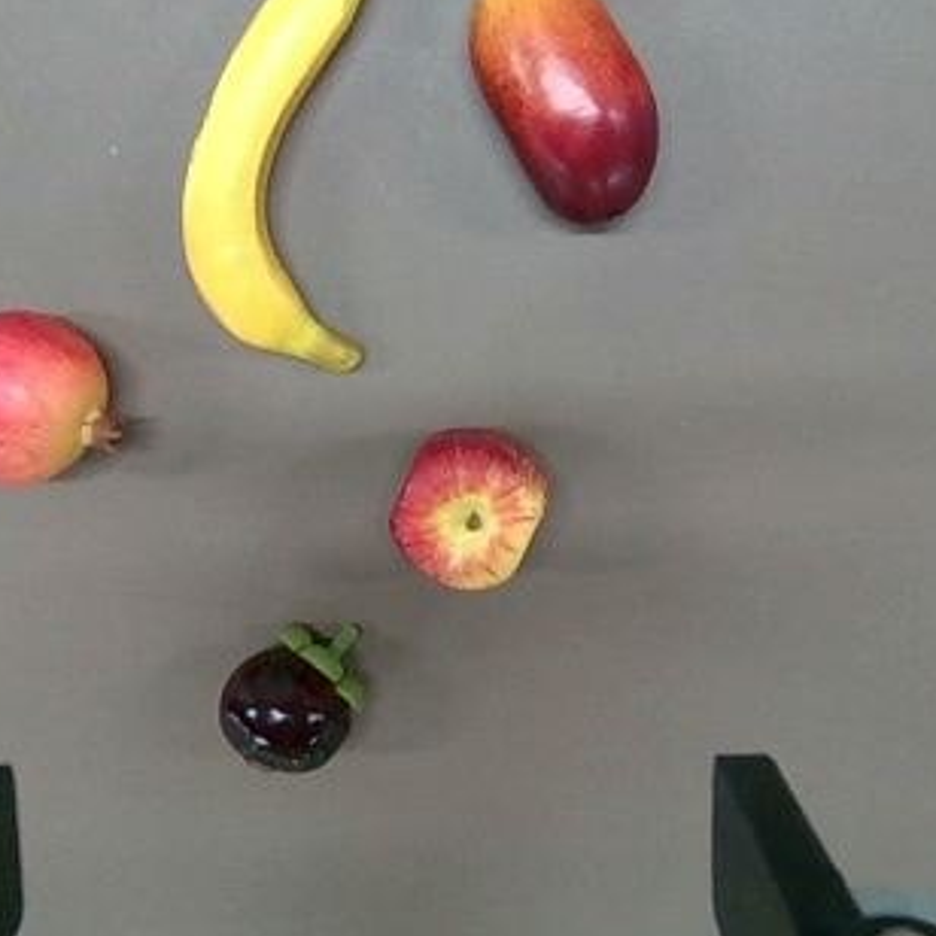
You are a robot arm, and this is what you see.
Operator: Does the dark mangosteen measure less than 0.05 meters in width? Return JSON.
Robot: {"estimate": false}
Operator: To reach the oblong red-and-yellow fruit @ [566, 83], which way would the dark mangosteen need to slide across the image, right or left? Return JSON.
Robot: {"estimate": "right"}
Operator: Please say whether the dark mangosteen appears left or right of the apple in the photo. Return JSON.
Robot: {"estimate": "left"}
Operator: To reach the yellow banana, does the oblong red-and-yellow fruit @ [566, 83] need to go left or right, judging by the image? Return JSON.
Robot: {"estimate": "left"}
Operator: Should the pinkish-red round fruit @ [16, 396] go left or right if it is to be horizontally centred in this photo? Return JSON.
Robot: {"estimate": "right"}
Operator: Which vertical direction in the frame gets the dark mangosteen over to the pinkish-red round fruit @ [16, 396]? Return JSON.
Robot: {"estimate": "up"}
